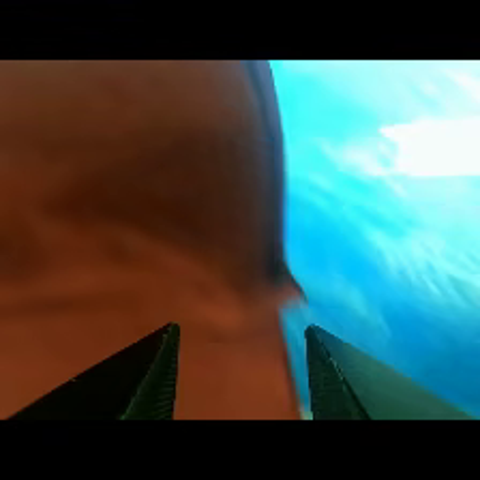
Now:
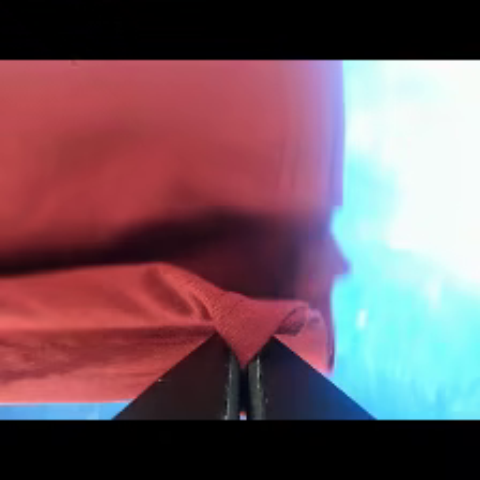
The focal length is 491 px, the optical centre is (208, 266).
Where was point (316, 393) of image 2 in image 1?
on the gripper
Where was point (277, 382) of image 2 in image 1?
on the gripper
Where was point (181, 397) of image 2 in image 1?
on the gripper
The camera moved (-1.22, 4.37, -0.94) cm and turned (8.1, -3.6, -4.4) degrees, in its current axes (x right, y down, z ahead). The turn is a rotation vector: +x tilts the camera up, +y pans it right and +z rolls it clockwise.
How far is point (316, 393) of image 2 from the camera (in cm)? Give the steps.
Same point in image 1: it moves with the camera, so can't triangulate
Depth ≈ 11.2 cm
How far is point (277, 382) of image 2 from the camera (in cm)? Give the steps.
Same point in image 1: it moves with the camera, so can't triangulate
Depth ≈ 11.9 cm
